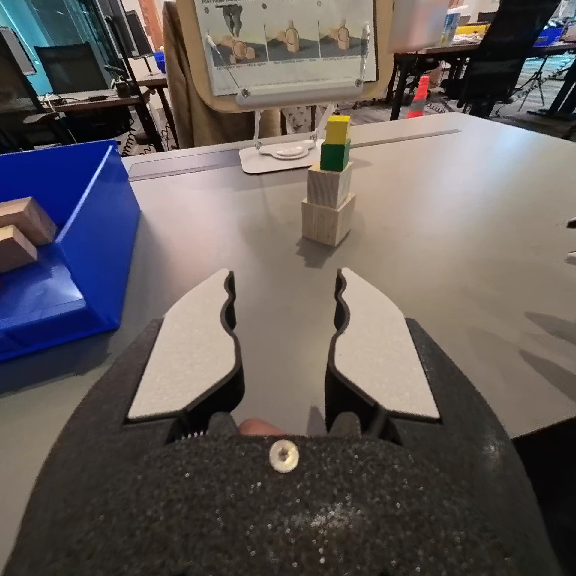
Q: the point at (x=56, y=144) further than 61 cm from cam
Answer yes or no.
A: yes
Q: the point at (x=21, y=35) further than 200 cm from cam
Answer yes or no.
A: yes
Q: the point at (x=169, y=33) further than 200 cm from cam
Answer yes or no.
A: no
Q: the point at (x=385, y=325) further than 20 cm from cam
Answer yes or no.
A: no
